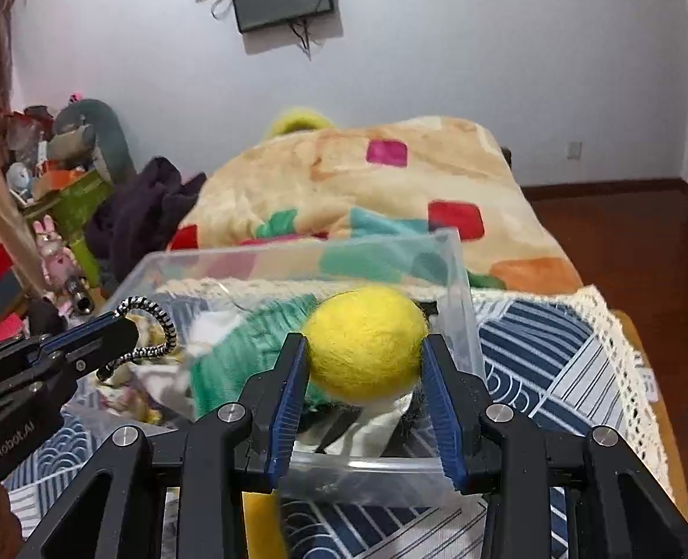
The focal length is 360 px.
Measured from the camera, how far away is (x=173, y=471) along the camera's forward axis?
0.066 m

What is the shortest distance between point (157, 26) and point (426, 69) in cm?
123.0

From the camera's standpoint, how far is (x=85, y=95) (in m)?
1.351

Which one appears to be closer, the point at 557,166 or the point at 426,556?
the point at 426,556

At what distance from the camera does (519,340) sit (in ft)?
0.744

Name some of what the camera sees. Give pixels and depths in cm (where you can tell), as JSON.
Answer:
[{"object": "bin", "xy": [453, 273]}, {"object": "yellow ball", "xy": [365, 336], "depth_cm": 11.1}]

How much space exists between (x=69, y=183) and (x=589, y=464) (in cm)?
181.6

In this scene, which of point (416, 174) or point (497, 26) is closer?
point (416, 174)

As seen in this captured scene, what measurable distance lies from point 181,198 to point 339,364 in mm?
750

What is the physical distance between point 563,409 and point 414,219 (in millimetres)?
416

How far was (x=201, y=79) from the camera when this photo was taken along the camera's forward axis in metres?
1.342

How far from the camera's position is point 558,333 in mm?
221

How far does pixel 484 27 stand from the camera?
1131mm

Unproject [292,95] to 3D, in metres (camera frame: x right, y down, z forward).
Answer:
(-0.227, -0.778, 1.392)

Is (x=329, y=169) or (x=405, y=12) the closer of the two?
(x=329, y=169)

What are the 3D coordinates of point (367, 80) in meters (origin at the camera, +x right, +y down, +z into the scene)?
(0.092, -0.820, 1.334)

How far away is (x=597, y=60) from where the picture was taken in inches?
43.88

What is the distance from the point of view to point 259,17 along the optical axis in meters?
1.117
